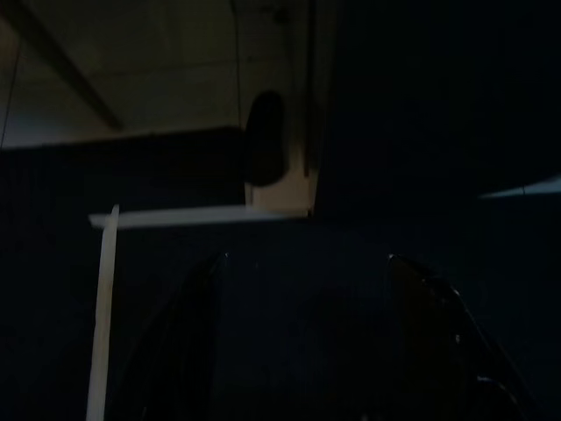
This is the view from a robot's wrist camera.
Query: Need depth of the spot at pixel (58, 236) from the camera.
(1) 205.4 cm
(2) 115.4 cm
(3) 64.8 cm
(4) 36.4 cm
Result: 3
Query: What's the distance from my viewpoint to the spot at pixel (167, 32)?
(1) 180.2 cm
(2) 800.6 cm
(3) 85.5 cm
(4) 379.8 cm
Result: 3
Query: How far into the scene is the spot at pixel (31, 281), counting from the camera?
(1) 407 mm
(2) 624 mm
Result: 2
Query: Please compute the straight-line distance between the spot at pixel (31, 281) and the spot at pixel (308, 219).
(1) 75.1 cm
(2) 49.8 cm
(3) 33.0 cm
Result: 2
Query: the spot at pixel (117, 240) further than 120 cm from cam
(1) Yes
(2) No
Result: 2
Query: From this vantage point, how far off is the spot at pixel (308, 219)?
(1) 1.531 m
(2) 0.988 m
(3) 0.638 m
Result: 3
